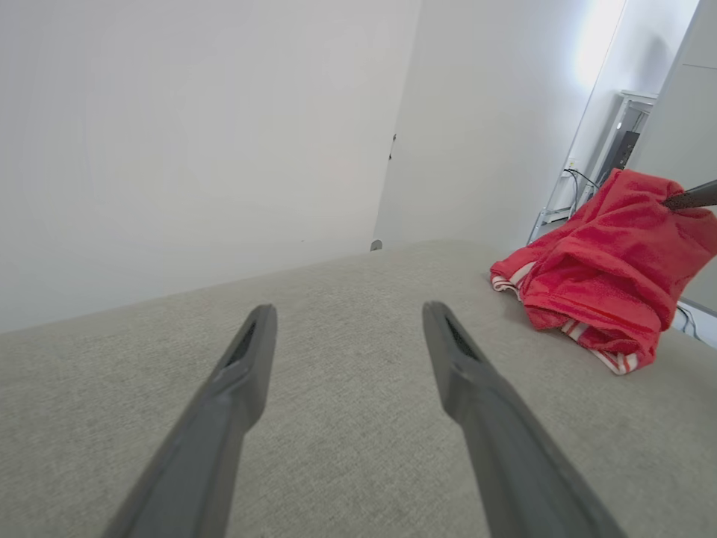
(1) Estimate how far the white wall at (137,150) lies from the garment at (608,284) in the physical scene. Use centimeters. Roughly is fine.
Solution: 50 centimeters
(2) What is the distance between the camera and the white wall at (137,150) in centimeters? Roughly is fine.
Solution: 38 centimeters
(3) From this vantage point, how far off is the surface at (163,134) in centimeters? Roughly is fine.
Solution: 39 centimeters
